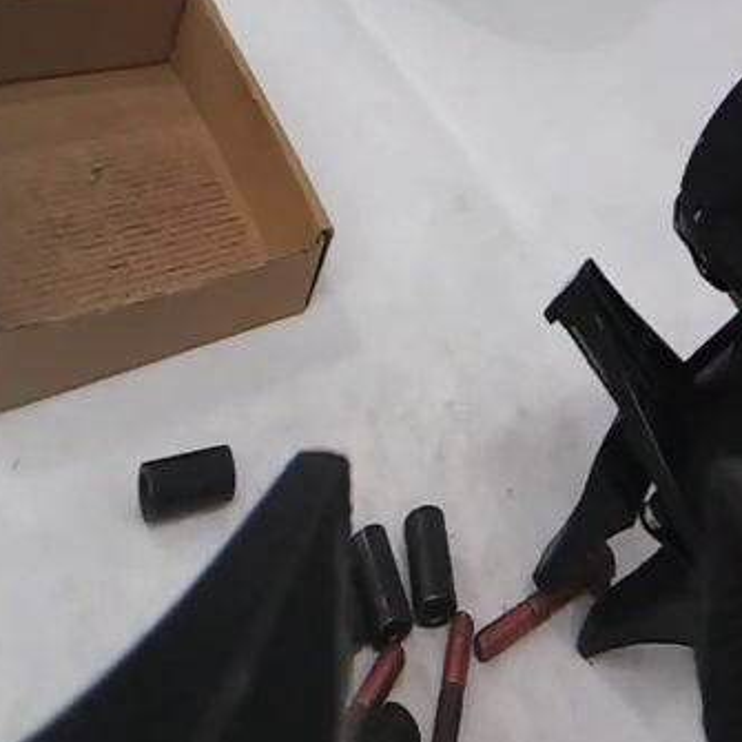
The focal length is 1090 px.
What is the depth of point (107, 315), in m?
0.34
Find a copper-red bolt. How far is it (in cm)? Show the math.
Pixel: (512, 625)
Opposite edges: (477, 654), (613, 562)
Apparent span = √((613 − 477)² + (654 − 562)²) = 164 px
Actual span ≈ 5.8 cm
Distance = focal length × actual span / apparent span = 1090 × 5.8 / 164 = 38.5 cm
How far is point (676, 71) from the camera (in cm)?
62.7
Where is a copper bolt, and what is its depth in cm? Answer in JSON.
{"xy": [459, 639], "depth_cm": 35.5}
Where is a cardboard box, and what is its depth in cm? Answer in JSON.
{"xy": [114, 211], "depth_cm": 41.5}
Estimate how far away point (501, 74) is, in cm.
56.4
